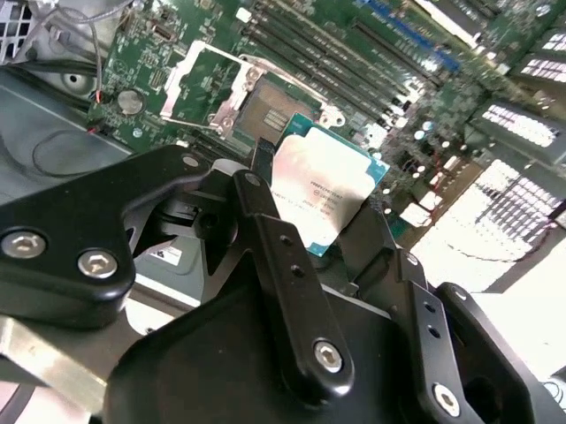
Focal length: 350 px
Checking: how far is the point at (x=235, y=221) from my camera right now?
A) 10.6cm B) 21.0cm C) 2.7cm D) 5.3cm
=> A) 10.6cm
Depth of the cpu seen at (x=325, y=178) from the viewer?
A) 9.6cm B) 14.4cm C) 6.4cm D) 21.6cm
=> B) 14.4cm
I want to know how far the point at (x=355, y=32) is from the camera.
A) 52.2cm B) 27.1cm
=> B) 27.1cm
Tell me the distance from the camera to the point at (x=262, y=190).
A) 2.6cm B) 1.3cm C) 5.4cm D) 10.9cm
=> D) 10.9cm
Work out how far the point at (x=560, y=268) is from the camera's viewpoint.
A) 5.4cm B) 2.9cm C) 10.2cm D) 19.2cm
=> D) 19.2cm
